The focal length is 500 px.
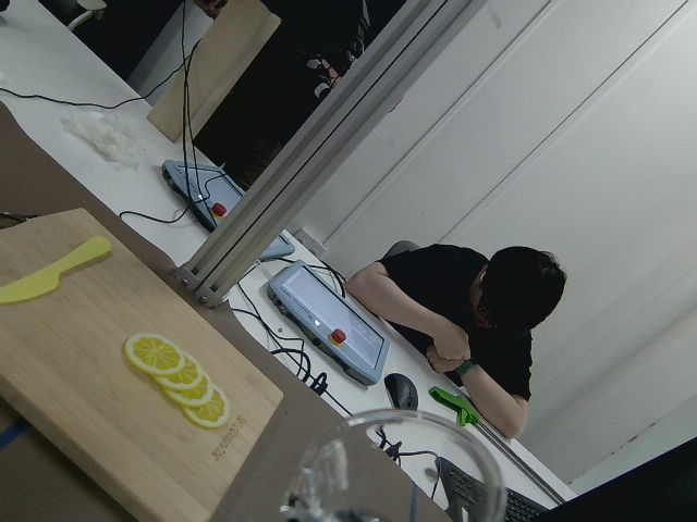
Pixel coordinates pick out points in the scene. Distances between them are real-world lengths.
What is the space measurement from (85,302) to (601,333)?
252.4 cm

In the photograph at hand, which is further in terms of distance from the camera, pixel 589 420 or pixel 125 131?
pixel 589 420

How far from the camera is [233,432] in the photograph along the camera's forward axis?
50.0 cm

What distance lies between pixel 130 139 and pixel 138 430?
0.769m

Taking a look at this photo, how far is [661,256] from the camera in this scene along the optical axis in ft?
7.800

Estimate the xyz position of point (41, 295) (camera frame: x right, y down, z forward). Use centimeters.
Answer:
(-27.9, 3.3, 45.5)

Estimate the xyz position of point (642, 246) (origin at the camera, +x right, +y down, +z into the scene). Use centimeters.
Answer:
(138.8, -6.2, 238.9)

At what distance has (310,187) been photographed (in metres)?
0.590

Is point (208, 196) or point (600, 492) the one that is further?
point (208, 196)

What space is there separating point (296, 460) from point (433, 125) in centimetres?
208.6

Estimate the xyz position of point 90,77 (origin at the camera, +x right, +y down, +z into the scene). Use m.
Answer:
(-0.612, -0.430, 1.188)

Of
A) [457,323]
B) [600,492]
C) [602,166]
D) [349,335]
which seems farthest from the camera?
[602,166]

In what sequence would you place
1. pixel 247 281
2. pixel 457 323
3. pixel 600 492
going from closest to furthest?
pixel 600 492 → pixel 247 281 → pixel 457 323

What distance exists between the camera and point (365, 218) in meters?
2.567

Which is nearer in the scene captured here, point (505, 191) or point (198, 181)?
point (198, 181)

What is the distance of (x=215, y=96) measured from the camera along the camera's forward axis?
1.242 m

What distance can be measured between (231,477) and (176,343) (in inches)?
6.11

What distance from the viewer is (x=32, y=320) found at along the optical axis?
16.98 inches

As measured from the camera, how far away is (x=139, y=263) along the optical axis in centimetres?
59.3

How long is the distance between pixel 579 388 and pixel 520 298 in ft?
4.529

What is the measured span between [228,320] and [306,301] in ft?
1.339

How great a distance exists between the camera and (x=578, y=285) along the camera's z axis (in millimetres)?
2486

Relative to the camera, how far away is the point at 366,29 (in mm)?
1182
